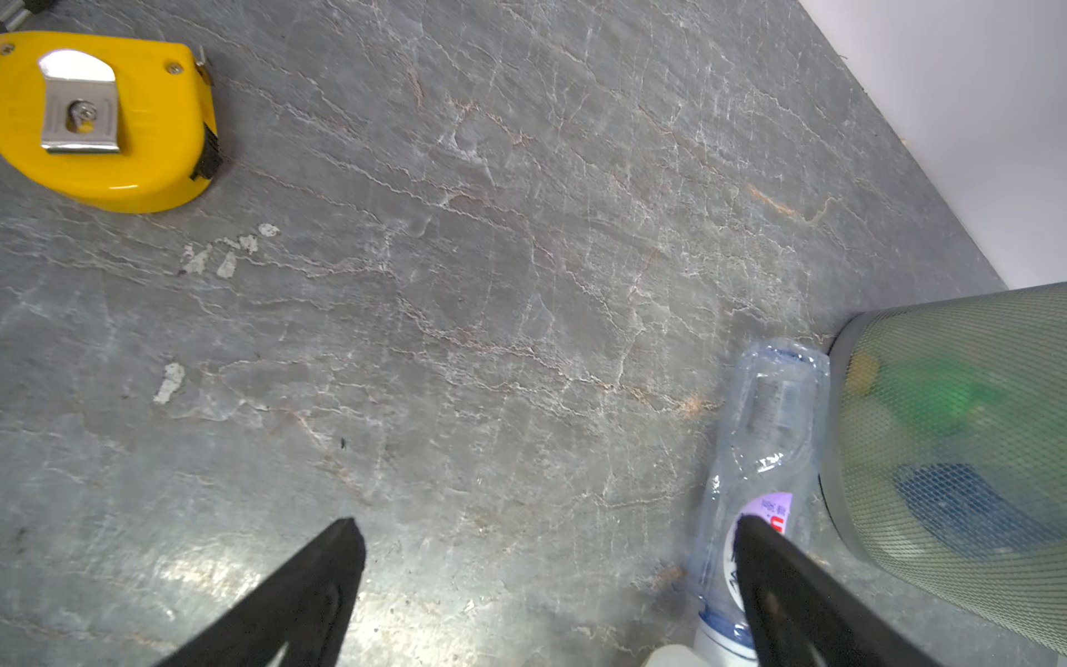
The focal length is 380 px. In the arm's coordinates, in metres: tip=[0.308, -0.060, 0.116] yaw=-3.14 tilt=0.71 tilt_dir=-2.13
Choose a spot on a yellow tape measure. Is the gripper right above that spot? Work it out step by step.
Yellow tape measure: at (109, 122)
Going straight down, the gripper lands at: (448, 461)
Error right in the picture: about -0.123 m
Error up in the picture: about 0.119 m
Picture right, in the arm's axes = (cos(yaw), sin(yaw)) = (cos(-3.14), sin(-3.14)) = (-1.000, -0.002)
Picture up, in the arm's axes = (-sin(yaw), cos(yaw)) = (0.002, -1.000)
Move = error right * picture right + error up * picture up = -0.123 * (-1.000, -0.002) + 0.119 * (0.002, -1.000) = (0.123, -0.119) m
Target = tip + move = (0.308, -0.060) + (0.123, -0.119) = (0.431, -0.179) m
Distance to move = sqrt(0.123^2 + (-0.119)^2) = 0.171 m
Lined up (within 0.02 m)? 0.171 >= 0.02, so no
